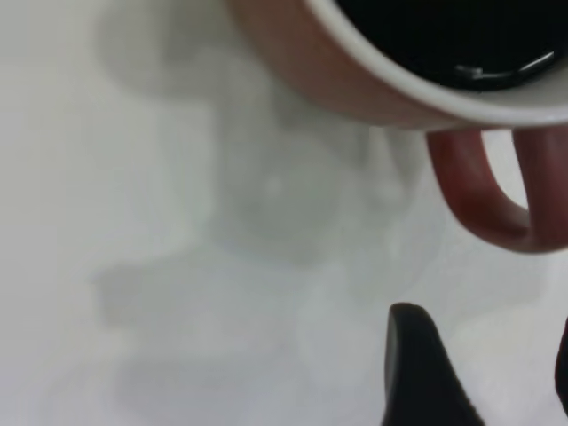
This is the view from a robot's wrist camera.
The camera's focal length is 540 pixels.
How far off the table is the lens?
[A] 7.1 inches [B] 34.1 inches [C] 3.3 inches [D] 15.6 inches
A
